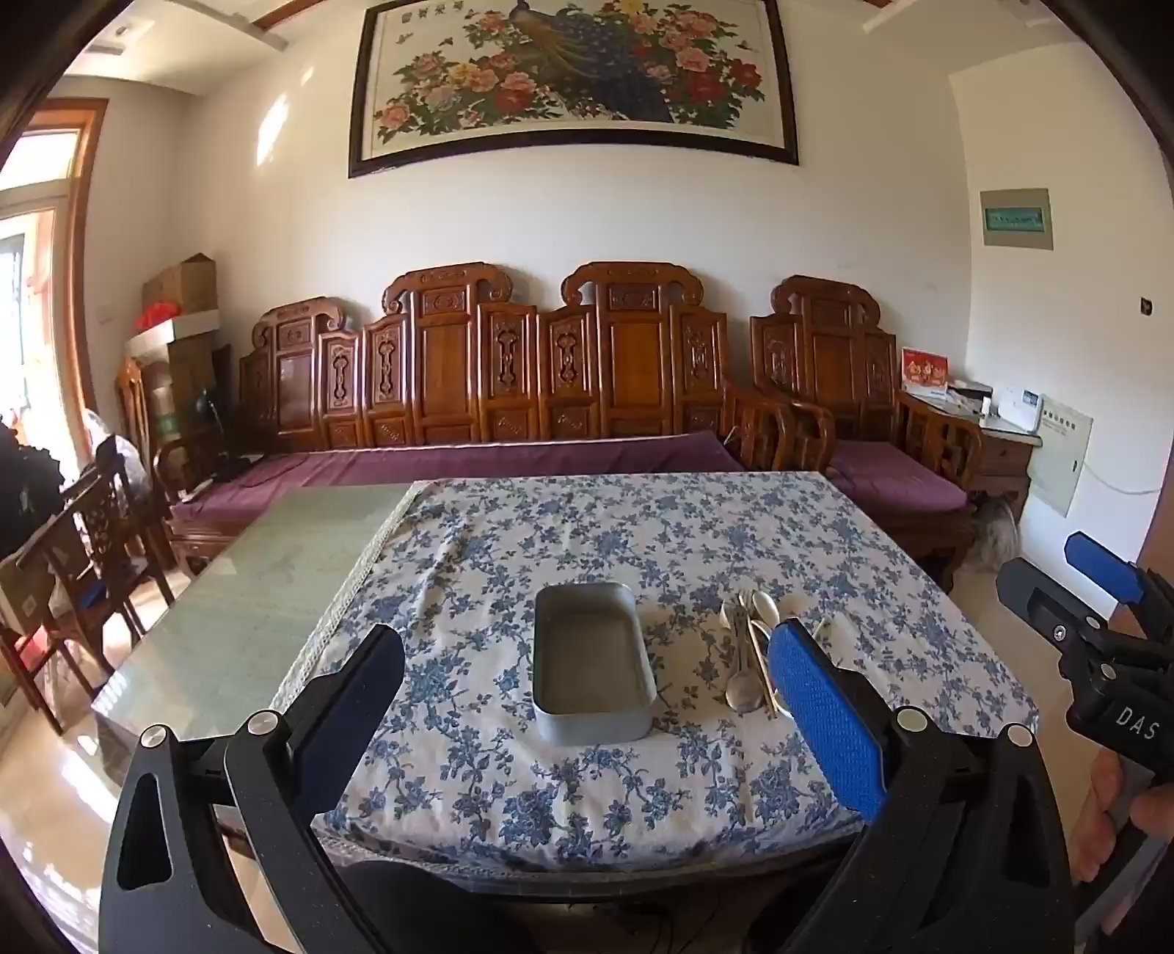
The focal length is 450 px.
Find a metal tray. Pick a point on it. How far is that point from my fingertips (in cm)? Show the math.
Where the fingertips would meet: at (585, 616), depth ≈ 13.1 cm
Metal tray: at (593, 674), depth ≈ 50.1 cm
Forward = object depth - fingertip depth = 50.1 - 13.1 = 37.0 cm
Right of the fingertips ≈ 0.8 cm
Down from the fingertips ≈ 16.9 cm
Distance = √(forward² + right² + down²) = √(37.0² + 0.8² + 16.9²) = 40.7 cm
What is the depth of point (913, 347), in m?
1.57
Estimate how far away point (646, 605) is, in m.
0.62
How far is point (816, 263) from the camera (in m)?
1.48
